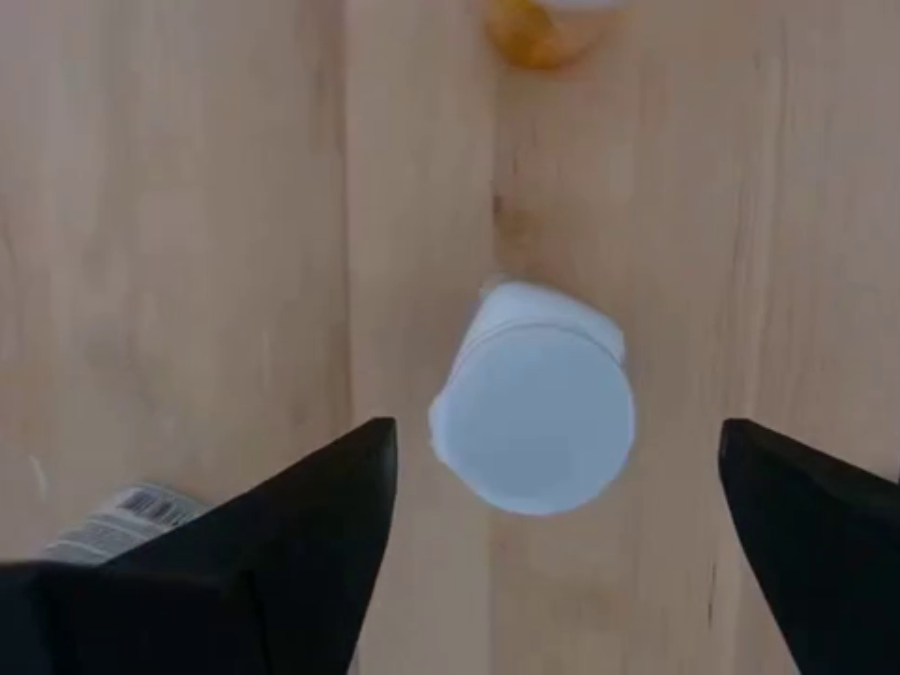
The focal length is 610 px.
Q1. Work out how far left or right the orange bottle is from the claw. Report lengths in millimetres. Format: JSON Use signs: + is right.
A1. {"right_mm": -1}

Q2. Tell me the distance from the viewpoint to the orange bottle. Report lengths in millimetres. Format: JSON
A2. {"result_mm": 184}

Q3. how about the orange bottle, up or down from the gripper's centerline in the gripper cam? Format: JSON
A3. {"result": "up"}

